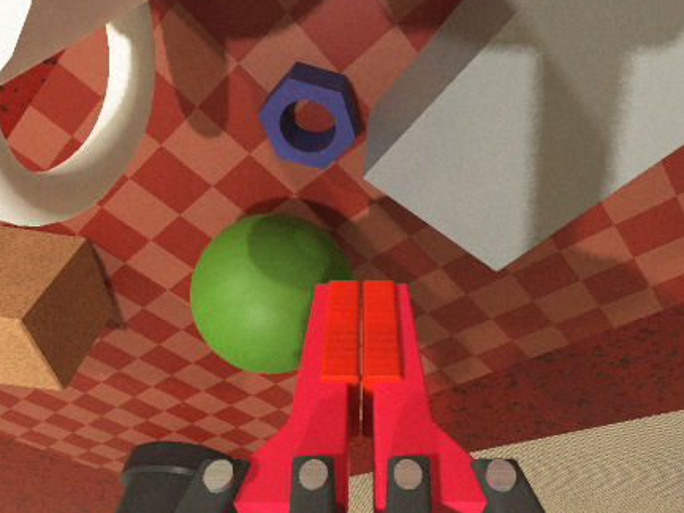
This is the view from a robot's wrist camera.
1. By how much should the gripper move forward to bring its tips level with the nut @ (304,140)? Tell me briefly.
About 52 mm.
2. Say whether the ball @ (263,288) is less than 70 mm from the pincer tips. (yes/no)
yes
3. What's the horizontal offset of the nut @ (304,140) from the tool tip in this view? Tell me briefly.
About 18 mm left.
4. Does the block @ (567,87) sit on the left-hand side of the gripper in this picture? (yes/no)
no
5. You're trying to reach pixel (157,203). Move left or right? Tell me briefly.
It's left for pixel (157,203).
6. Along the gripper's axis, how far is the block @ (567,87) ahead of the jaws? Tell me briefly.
16 mm or so.
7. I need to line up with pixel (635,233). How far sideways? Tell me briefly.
105 mm right or so.
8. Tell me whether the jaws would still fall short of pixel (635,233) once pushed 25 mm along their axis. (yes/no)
yes
